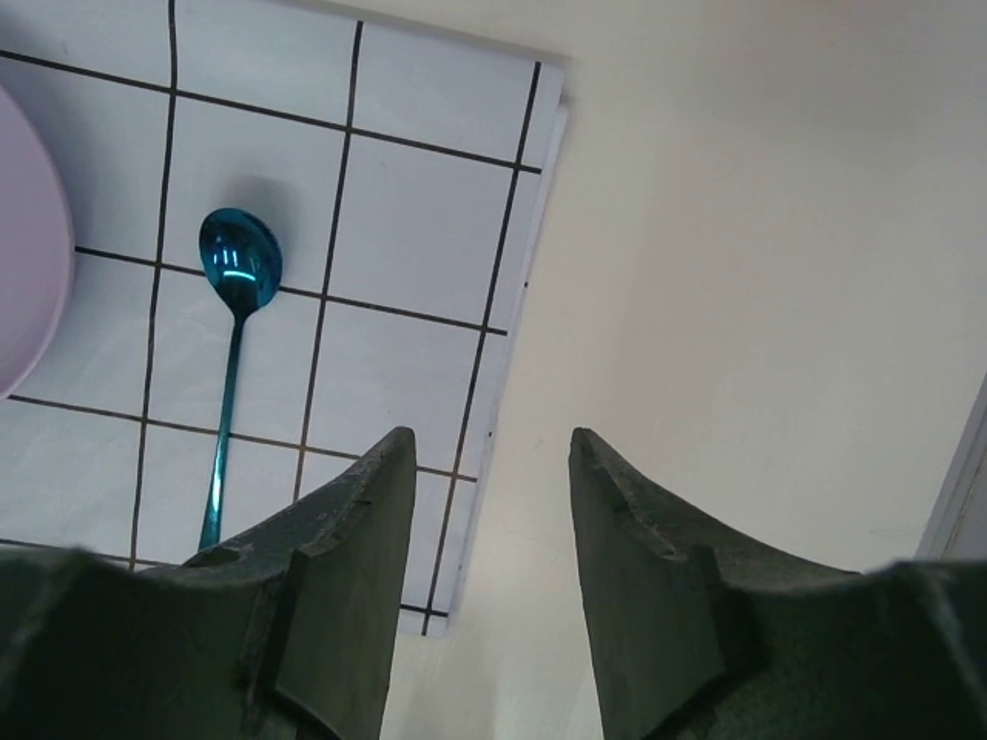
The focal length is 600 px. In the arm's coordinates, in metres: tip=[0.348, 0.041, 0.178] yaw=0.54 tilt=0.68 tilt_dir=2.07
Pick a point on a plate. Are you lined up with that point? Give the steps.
Plate: pixel (36, 224)
Spot straight below the gripper: (481, 332)
Offset right in the image ≈ -0.210 m
Offset up in the image ≈ 0.055 m
Image right, in the arm's axes = (cos(yaw), sin(yaw)) = (cos(0.54), sin(0.54)) = (0.858, 0.514)
Image up, in the arm's axes = (-sin(yaw), cos(yaw)) = (-0.514, 0.858)
Move = offset right × image right + offset up × image up = -0.210 × (0.858, 0.514) + 0.055 × (-0.514, 0.858) = (-0.208, -0.061) m
New position = tip + move = (0.348, 0.041) + (-0.208, -0.061) = (0.140, -0.020) m
Length of the move = √((-0.208)² + (-0.061)²) = 0.217 m
Lined up (within 0.02 m)? 0.217 ≥ 0.02, so no
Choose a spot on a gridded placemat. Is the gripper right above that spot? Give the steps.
Gridded placemat: pixel (389, 147)
Spot straight below the gripper: (481, 332)
Offset right in the image ≈ -0.044 m
Offset up in the image ≈ 0.092 m
Image right, in the arm's axes = (cos(yaw), sin(yaw)) = (cos(0.54), sin(0.54)) = (0.858, 0.514)
Image up, in the arm's axes = (-sin(yaw), cos(yaw)) = (-0.514, 0.858)
Move = offset right × image right + offset up × image up = -0.044 × (0.858, 0.514) + 0.092 × (-0.514, 0.858) = (-0.085, 0.056) m
New position = tip + move = (0.348, 0.041) + (-0.085, 0.056) = (0.263, 0.097) m
Length of the move = √((-0.085)² + 0.056²) = 0.102 m
Lined up (within 0.02 m)? 0.102 ≥ 0.02, so no
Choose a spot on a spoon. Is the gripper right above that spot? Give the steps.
Spoon: pixel (238, 247)
Spot straight below the gripper: (481, 332)
Offset right in the image ≈ -0.109 m
Offset up in the image ≈ 0.044 m
Image right, in the arm's axes = (cos(yaw), sin(yaw)) = (cos(0.54), sin(0.54)) = (0.858, 0.514)
Image up, in the arm's axes = (-sin(yaw), cos(yaw)) = (-0.514, 0.858)
Move = offset right × image right + offset up × image up = -0.109 × (0.858, 0.514) + 0.044 × (-0.514, 0.858) = (-0.116, -0.018) m
New position = tip + move = (0.348, 0.041) + (-0.116, -0.018) = (0.232, 0.023) m
Length of the move = √((-0.116)² + (-0.018)²) = 0.117 m
Lined up (within 0.02 m)? 0.117 ≥ 0.02, so no
